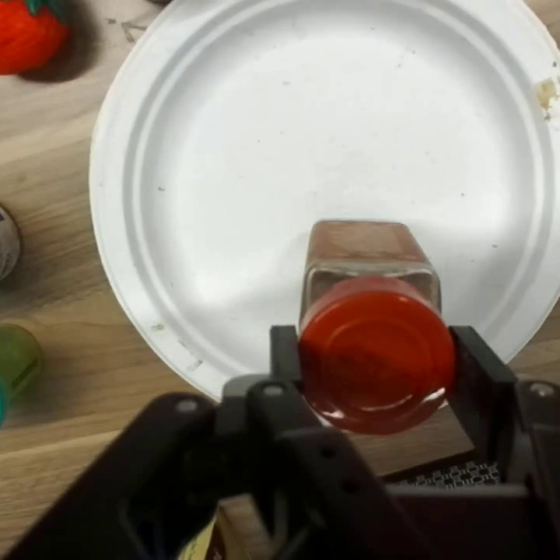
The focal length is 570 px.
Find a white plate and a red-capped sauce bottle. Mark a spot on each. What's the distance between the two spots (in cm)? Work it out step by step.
White plate: pixel (300, 111), depth ≈ 25.9 cm
Red-capped sauce bottle: pixel (376, 344), depth ≈ 15.6 cm
Difference across the image ≈ 9.6 cm
Depth difference = 25.9 - 15.6 = 10.3 cm
Distance = √(difference across the image² + depth difference²) = √(9.6² + 10.3²) = 14.1 cm
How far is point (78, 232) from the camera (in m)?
0.29
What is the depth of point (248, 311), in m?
0.29
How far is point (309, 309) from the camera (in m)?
0.17
